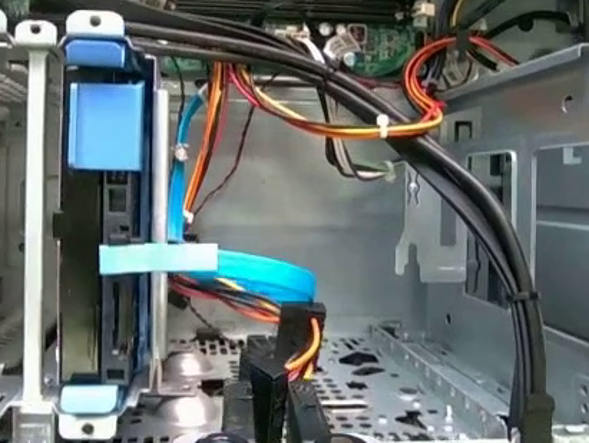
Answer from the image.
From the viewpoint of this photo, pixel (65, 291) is 171 millimeters away.
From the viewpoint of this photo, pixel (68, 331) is 172 millimeters away.
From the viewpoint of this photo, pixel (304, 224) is 342 millimeters away.
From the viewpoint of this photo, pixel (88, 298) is 173 millimeters away.
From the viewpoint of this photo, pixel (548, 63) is 218 millimeters away.
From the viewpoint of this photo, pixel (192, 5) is 298 millimeters away.
